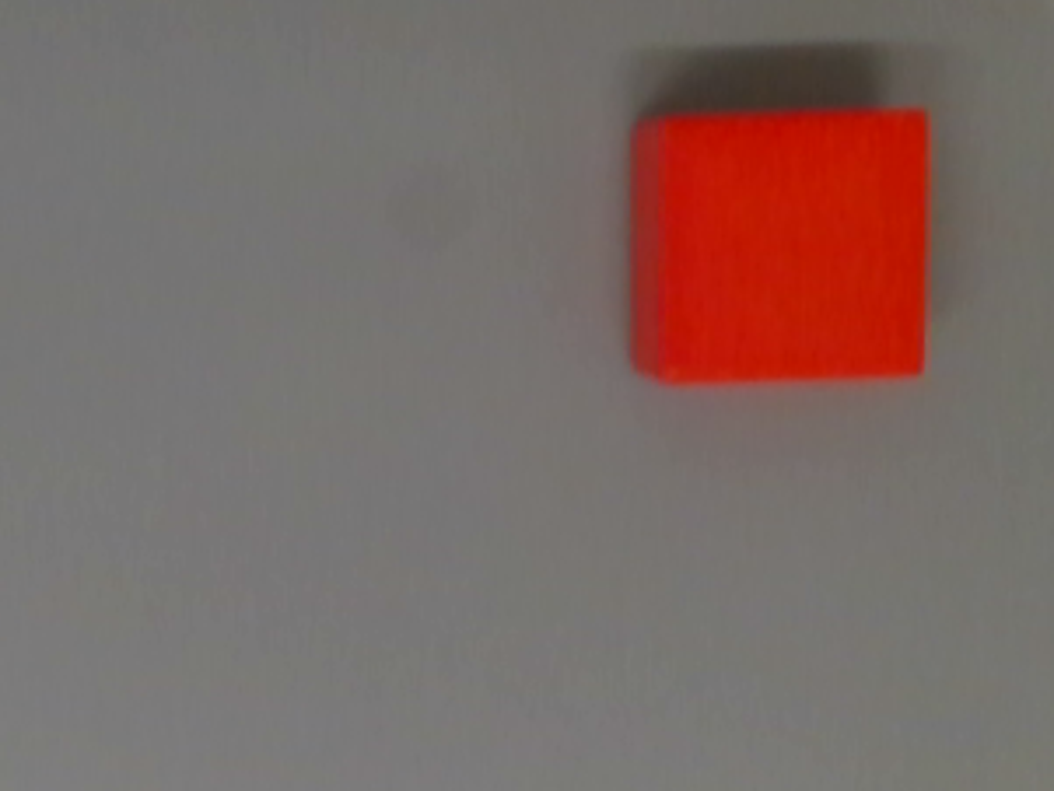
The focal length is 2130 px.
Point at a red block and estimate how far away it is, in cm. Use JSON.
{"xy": [775, 222], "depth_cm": 35.0}
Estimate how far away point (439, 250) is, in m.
0.367
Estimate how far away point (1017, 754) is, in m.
0.379
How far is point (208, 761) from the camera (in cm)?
37.0
